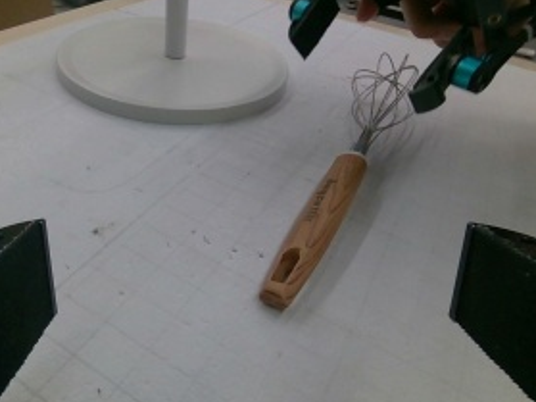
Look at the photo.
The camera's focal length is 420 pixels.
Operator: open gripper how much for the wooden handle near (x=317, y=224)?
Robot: roughly 2.1 centimetres
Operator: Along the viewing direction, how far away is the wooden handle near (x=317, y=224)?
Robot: The depth is 21.9 centimetres.
